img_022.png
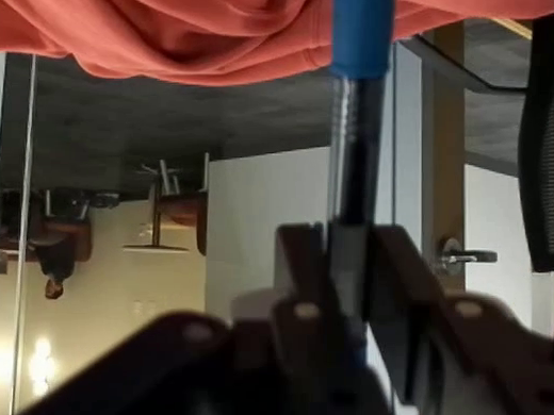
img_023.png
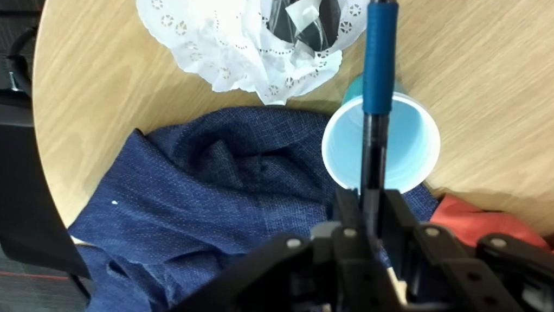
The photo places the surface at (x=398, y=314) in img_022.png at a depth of 144 mm.
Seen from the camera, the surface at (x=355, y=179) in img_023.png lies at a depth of 368 mm.
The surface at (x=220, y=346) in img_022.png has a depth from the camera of 118 mm.
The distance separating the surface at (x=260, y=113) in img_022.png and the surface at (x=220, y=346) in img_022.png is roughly 4572 mm.
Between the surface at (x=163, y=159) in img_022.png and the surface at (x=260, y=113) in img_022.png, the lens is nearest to the surface at (x=260, y=113) in img_022.png.
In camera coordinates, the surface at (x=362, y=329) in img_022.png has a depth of 169 mm.
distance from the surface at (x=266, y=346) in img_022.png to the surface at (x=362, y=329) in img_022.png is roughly 46 mm
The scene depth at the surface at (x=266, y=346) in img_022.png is 127 mm.
